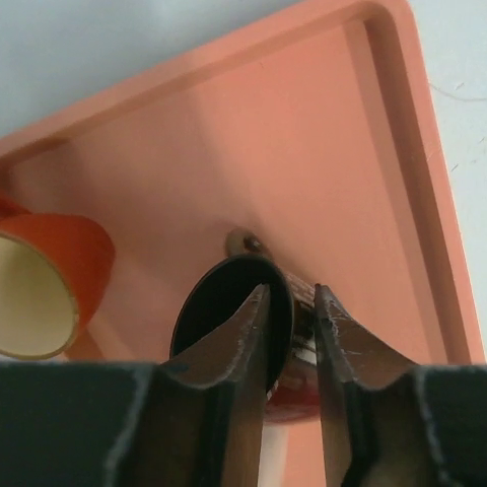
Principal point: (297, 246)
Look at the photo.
If the gripper had to move its fingertip point to the mug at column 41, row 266, what x, y, z displacement in mm along the camera axes (x right, y down, z forward) would that be?
(-105, -10, 14)
